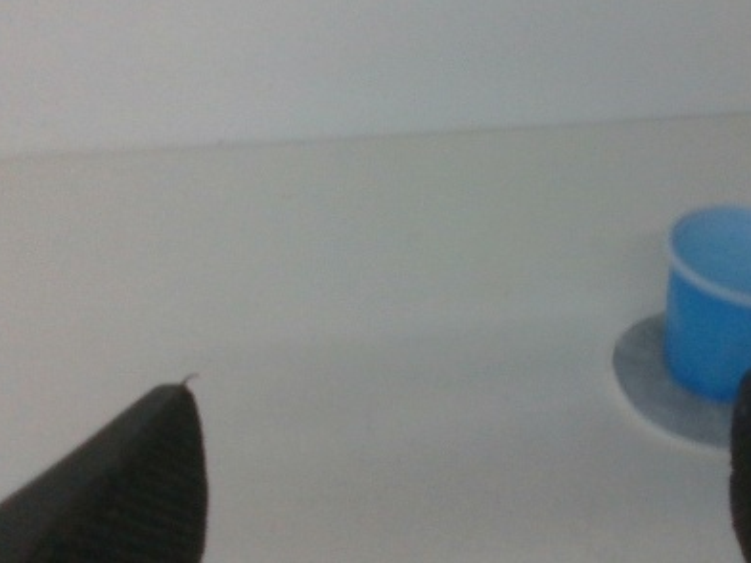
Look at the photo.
Prompt: Does the TCP fall short of the cup at (742, 299) after 100 mm along its heading? True or false?
Response: true

Prompt: How should I move, left or right, to get my gripper in line with the cup at (742, 299)?
Response: right

